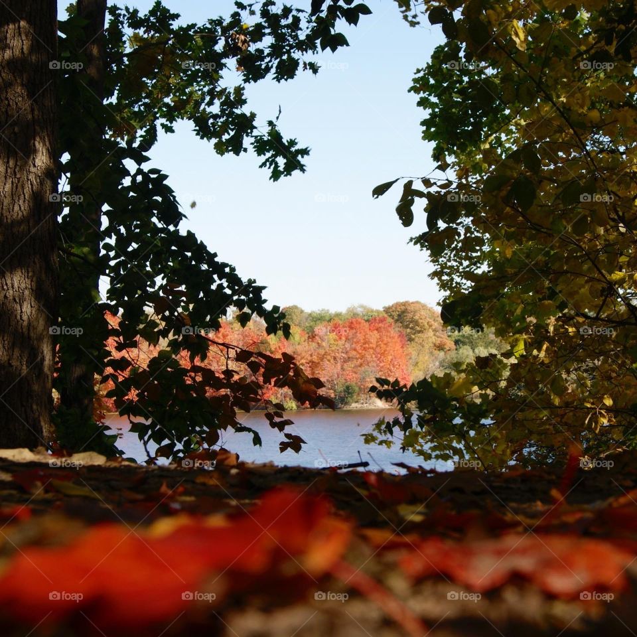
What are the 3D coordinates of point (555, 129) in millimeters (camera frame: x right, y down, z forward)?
(1306, -1043, 3775)

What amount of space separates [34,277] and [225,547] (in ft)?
10.3

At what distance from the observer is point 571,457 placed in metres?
1.88

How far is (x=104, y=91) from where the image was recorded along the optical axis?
660 cm

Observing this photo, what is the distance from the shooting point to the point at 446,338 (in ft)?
166

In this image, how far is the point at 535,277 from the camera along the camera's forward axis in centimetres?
380

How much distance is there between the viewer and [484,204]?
357 centimetres

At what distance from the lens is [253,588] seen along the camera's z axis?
102 centimetres

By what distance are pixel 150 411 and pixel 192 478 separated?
2779 millimetres

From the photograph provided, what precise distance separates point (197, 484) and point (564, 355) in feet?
11.1

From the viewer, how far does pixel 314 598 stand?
1.02 meters

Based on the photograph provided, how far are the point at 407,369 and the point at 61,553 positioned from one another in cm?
4530

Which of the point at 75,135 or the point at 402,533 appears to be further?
the point at 75,135

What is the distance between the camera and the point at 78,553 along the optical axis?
40.6 inches

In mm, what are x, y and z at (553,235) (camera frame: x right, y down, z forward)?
(1329, -468, 3885)

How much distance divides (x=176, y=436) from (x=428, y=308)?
2123 inches

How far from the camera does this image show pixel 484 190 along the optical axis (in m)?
3.08

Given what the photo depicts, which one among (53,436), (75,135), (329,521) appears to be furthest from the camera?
(75,135)

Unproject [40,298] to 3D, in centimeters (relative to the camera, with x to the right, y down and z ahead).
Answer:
(-155, -11, 382)

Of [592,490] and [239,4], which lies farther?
[239,4]

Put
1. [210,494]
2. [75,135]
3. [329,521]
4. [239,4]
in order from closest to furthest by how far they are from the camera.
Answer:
1. [329,521]
2. [210,494]
3. [75,135]
4. [239,4]

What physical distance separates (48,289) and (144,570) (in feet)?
10.6
